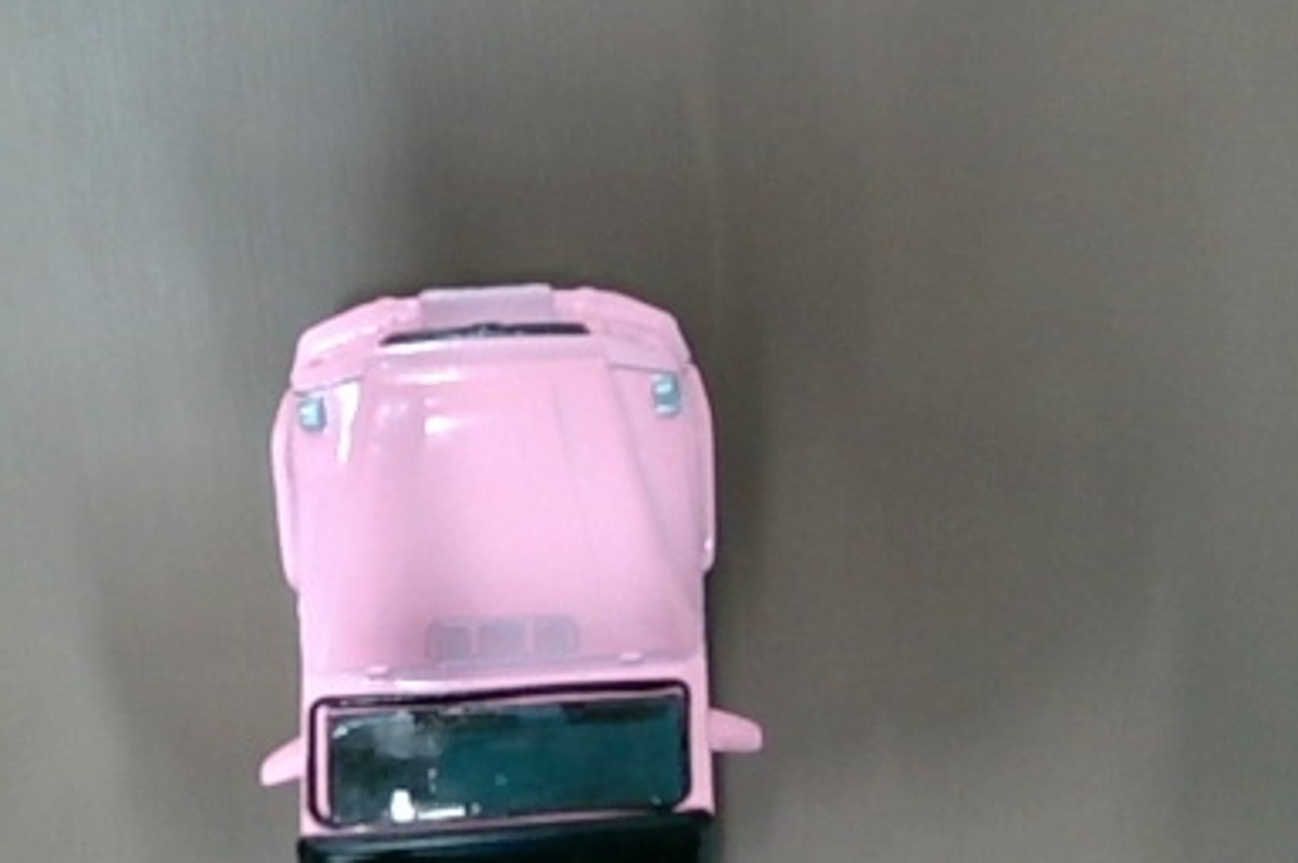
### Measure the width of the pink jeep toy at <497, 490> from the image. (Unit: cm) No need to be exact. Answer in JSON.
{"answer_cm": 5}

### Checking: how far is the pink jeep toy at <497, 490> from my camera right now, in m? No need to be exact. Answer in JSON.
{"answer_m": 0.14}

